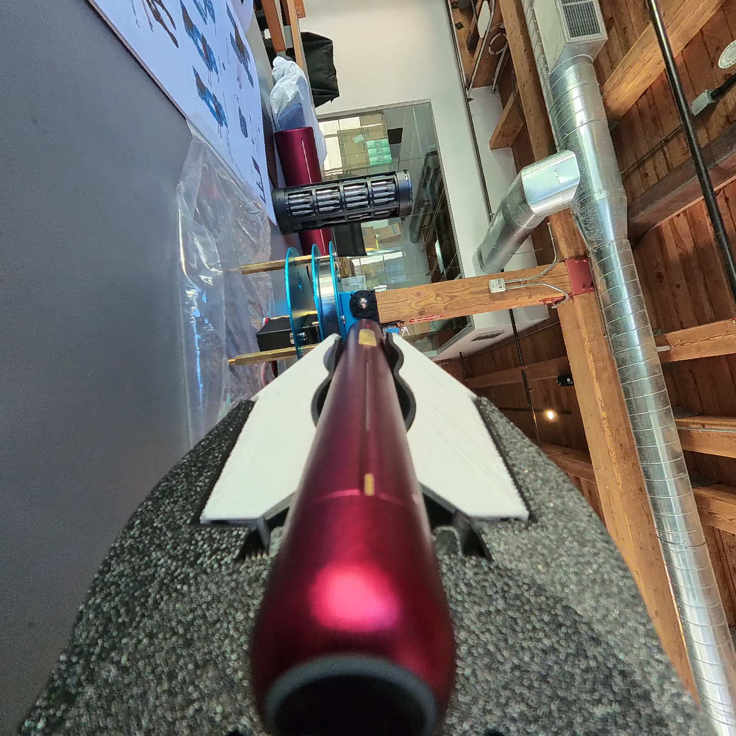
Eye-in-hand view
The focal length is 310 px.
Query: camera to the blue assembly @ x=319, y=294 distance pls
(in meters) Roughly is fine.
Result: 0.19 m
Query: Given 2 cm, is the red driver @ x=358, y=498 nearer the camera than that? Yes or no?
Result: no
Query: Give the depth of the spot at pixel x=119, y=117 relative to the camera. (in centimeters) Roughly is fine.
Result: 13 cm
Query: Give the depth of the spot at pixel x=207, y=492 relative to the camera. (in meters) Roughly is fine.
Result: 0.07 m
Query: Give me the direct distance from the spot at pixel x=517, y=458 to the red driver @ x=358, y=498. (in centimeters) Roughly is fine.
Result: 5 cm
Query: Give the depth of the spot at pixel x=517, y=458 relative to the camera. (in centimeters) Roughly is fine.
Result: 8 cm
